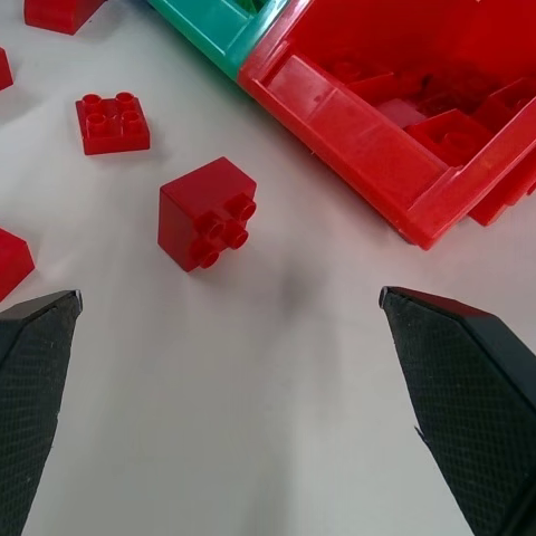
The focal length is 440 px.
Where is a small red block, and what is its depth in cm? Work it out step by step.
Pixel: (113, 123)
Edges: (79, 125), (144, 119)
Apparent size = √((144 - 79)² + (125 - 119)²) = 65 px
True size ≈ 3.2 cm
Depth = focal length × true size / apparent size = 440 × 3.2 / 65 = 21.7 cm
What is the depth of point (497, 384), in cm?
6.5
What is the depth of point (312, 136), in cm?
19.9
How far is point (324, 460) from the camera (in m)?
0.140
